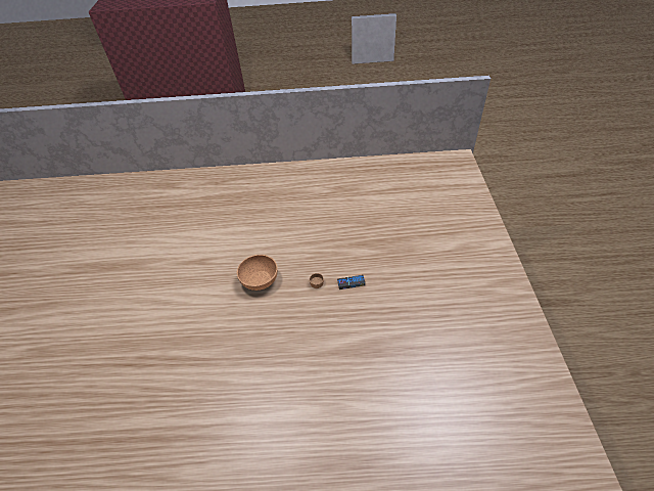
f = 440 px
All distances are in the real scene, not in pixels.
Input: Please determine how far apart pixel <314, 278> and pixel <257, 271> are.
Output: 16.1 centimeters
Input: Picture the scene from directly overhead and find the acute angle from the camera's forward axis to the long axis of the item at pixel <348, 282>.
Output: 84°
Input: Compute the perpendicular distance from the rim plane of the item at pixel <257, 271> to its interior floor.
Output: 4.1 centimeters
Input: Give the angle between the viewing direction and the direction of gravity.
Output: 42°
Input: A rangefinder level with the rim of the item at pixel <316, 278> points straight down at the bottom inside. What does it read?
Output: 1.4 centimeters
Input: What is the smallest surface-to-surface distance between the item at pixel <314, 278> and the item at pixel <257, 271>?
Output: 8.5 centimeters
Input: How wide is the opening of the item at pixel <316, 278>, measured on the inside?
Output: 3.5 centimeters
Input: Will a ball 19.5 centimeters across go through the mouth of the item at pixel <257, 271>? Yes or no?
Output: no
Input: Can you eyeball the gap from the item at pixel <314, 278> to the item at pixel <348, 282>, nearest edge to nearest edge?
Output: 3.6 centimeters
